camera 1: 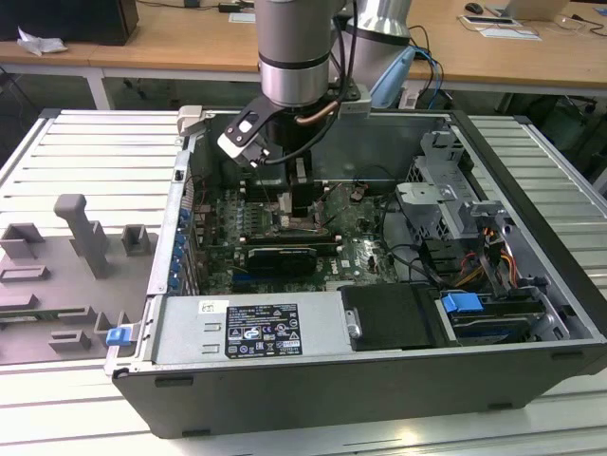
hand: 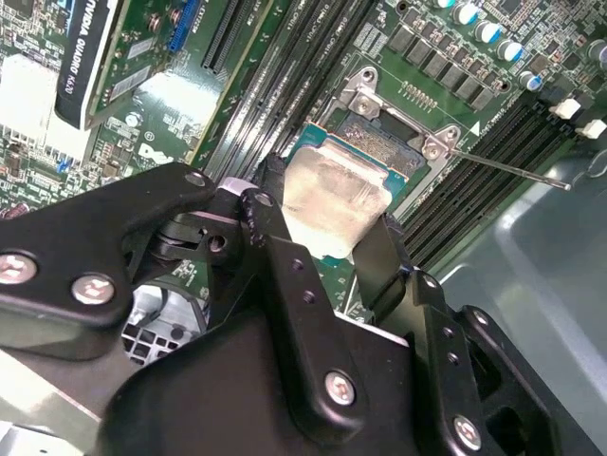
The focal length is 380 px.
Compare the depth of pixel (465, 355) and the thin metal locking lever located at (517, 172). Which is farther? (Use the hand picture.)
the thin metal locking lever located at (517, 172)
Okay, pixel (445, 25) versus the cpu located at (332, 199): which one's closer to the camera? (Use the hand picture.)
the cpu located at (332, 199)
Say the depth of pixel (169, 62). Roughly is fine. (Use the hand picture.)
7 in
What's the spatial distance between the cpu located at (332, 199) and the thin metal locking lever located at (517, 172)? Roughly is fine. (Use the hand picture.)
3 in
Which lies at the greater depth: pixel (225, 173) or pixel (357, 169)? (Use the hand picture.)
pixel (225, 173)
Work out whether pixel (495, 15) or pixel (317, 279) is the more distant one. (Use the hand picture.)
pixel (495, 15)
